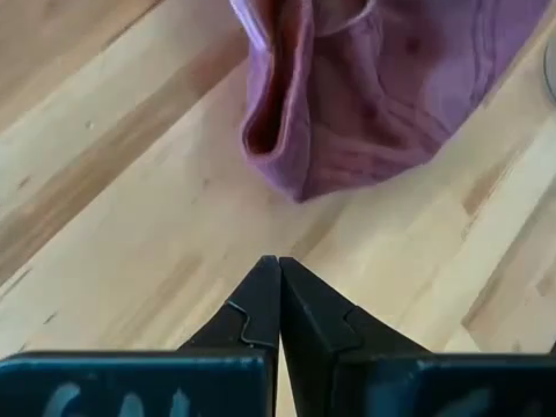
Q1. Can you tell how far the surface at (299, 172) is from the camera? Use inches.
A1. approximately 7.4 in

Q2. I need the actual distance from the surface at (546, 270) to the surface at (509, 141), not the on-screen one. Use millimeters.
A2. approximately 106 mm

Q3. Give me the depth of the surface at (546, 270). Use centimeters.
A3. approximately 30.3 cm

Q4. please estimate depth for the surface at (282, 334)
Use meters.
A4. approximately 0.091 m

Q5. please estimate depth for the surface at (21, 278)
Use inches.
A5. approximately 5.8 in

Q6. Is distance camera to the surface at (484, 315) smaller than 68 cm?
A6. yes

